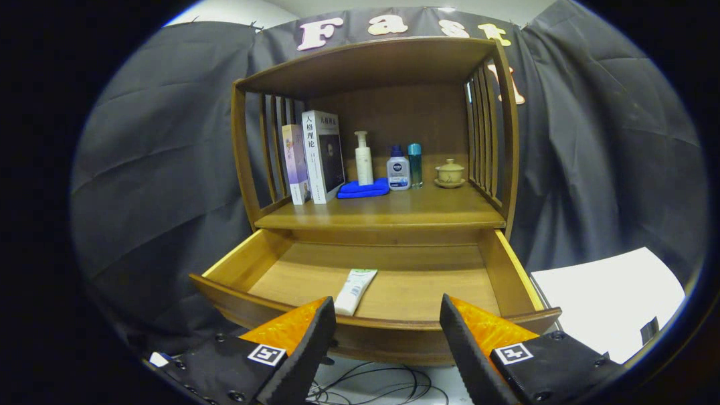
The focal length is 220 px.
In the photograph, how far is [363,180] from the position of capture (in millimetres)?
602

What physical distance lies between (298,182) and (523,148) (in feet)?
3.31

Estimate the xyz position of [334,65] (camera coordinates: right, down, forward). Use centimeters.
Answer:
(-7.0, -34.9, 39.7)

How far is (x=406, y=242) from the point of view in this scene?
483 mm

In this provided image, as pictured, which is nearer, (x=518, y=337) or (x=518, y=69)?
(x=518, y=337)

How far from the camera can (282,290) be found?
381mm

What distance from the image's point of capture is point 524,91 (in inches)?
28.31

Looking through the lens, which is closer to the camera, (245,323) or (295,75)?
(245,323)

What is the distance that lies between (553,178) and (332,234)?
1007 millimetres

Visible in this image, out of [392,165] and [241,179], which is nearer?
[241,179]

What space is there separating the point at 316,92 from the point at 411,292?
65.7 centimetres

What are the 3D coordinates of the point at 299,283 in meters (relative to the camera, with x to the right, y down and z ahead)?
(-0.126, 0.182, 0.400)

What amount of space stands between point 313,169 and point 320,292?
317 millimetres

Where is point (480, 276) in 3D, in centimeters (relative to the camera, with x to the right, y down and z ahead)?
(21.4, 15.5, 33.2)

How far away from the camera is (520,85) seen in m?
0.72

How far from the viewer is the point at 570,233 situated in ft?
2.11

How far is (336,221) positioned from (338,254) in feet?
0.43

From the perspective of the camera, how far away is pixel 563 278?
251mm

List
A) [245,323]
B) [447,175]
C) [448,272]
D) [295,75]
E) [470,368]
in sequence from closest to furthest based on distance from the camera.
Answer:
[470,368] < [245,323] < [448,272] < [295,75] < [447,175]

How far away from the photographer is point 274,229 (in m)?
0.49

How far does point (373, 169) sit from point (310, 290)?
46.1cm

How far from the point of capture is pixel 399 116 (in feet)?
2.04

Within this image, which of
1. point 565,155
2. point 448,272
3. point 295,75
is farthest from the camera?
point 565,155
